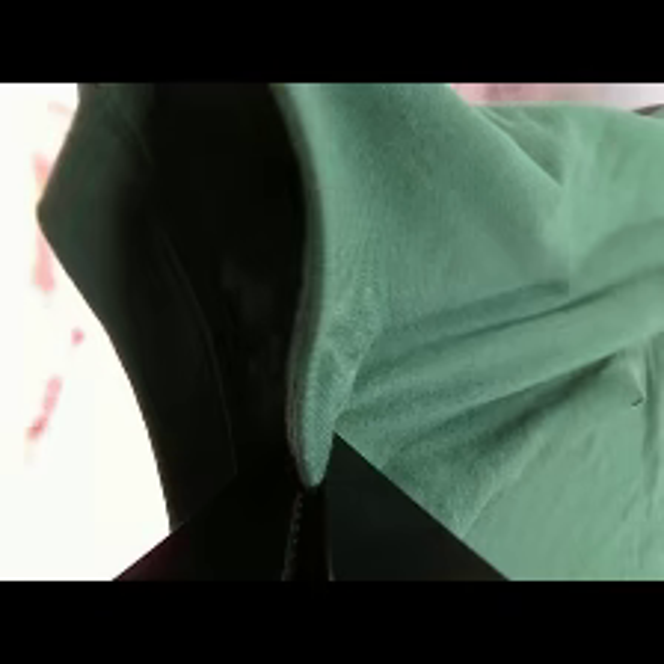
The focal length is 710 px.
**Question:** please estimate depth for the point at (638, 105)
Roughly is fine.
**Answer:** About 43 centimetres

